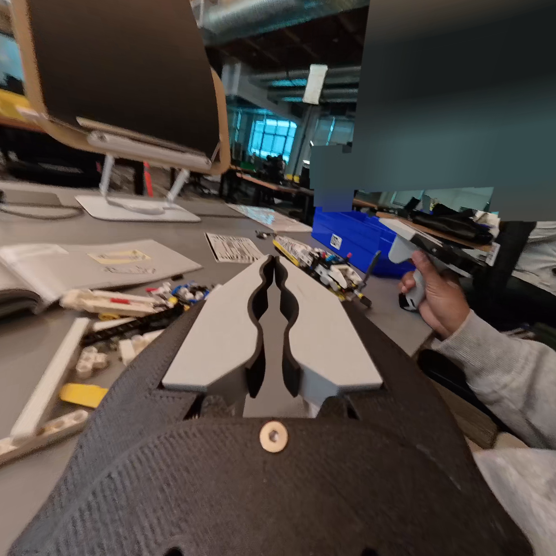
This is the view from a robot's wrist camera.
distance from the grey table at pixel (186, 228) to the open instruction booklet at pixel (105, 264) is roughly 24 centimeters
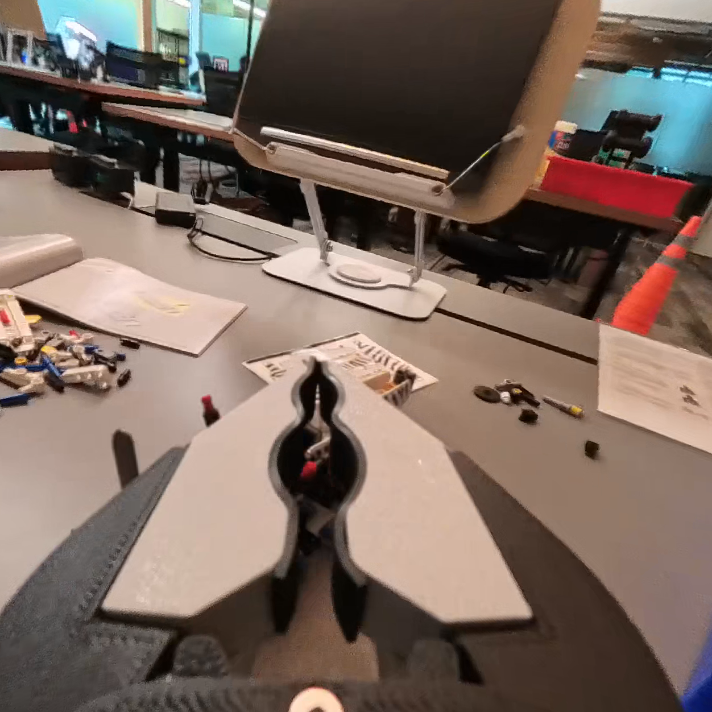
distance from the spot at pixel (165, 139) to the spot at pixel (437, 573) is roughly 262 centimeters
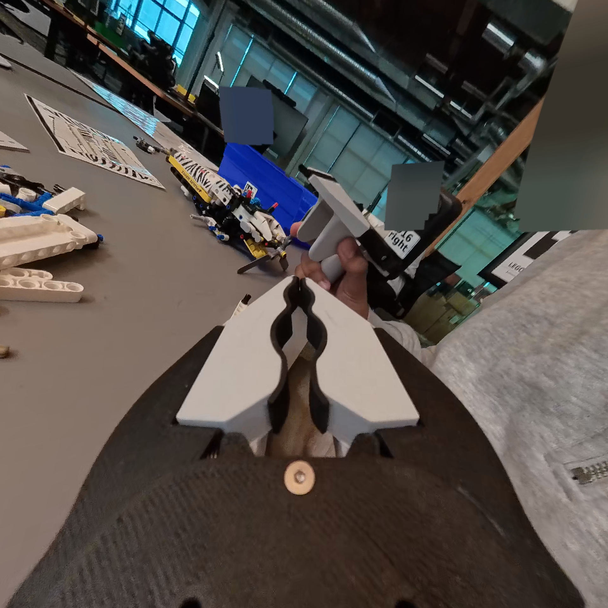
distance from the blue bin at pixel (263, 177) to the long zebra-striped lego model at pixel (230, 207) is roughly 27 centimeters
